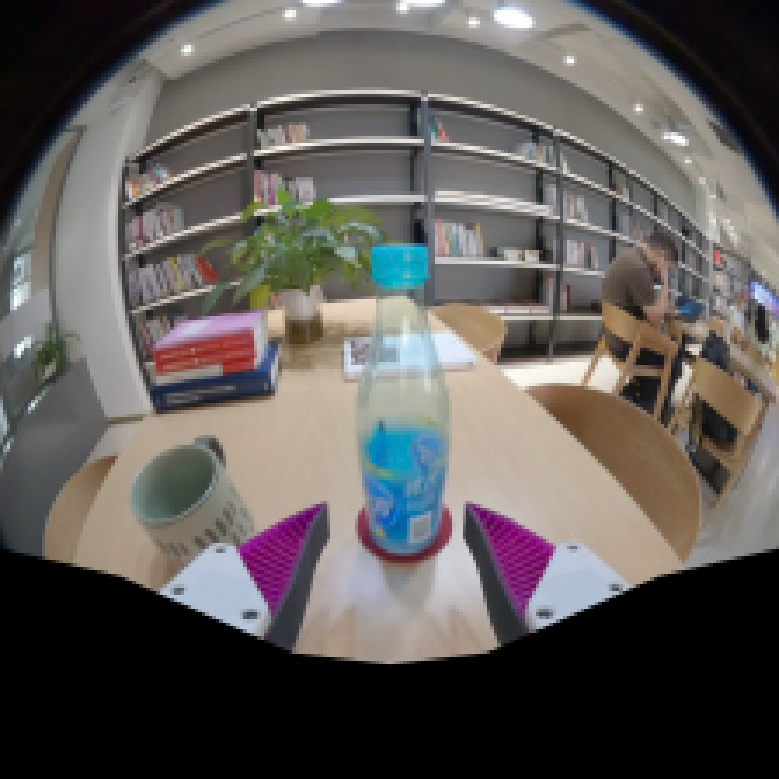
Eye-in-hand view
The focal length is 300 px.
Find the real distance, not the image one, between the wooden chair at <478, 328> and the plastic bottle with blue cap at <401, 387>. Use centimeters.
88.8
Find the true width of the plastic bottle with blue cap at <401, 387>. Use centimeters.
5.1
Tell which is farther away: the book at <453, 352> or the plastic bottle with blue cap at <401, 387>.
book
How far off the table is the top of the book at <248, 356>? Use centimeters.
8.7
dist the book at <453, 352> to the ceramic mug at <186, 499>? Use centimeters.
50.5
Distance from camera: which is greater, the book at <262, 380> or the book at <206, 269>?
book at <206, 269>
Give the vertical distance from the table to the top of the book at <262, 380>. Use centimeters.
4.8
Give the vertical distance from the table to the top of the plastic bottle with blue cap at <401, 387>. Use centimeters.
22.6
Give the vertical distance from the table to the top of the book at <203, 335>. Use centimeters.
11.9
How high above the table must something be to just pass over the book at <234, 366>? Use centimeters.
6.8
